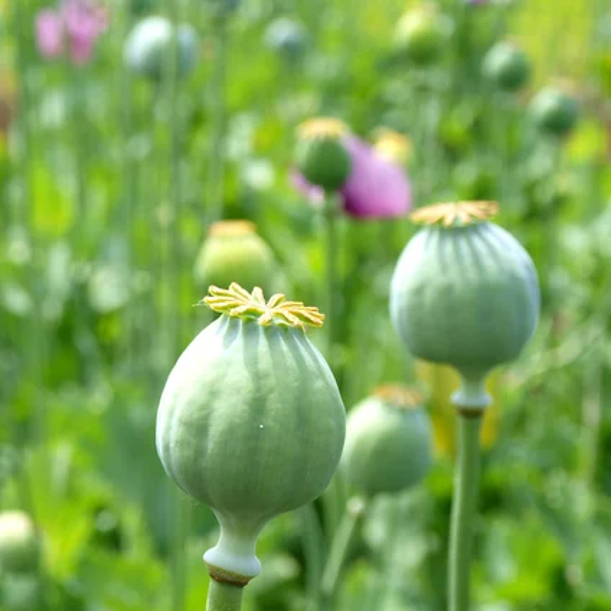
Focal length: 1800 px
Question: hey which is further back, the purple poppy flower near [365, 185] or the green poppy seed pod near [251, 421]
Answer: Farther: the purple poppy flower

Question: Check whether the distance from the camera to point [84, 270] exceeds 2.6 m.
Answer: No.

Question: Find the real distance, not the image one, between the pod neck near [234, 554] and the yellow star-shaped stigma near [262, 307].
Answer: Somewhere around 0.05 m.

